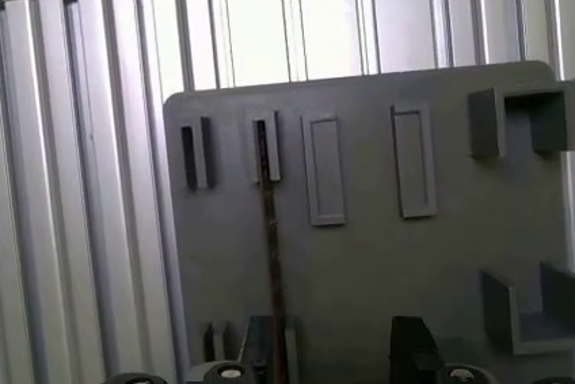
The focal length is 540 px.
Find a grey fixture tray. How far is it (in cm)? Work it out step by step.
Location: (419, 192)
Edge pixels: (183, 293), (564, 258)
Apparent span = √((564 − 183)² + (293 − 258)²) = 383 px
Real span ≈ 20.5 cm
Depth = focal length × real span ÷ apparent span = 540 × 20.5 ÷ 383 = 28.9 cm
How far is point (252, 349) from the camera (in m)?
0.126
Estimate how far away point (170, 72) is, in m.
0.288
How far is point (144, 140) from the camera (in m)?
0.290
